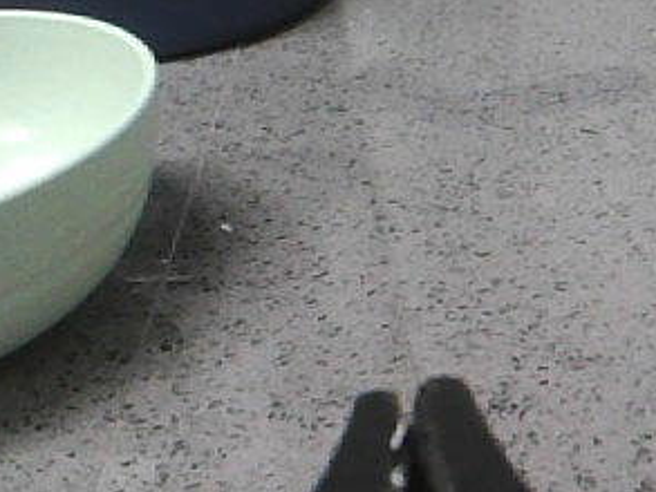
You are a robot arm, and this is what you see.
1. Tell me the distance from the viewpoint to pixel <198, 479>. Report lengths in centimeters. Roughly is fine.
23
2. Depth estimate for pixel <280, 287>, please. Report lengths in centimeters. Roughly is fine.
28
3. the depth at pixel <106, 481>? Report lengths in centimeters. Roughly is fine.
23
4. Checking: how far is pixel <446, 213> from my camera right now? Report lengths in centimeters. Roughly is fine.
31
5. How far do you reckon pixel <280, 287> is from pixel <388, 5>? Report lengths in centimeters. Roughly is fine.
21
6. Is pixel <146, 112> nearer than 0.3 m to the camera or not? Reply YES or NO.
YES
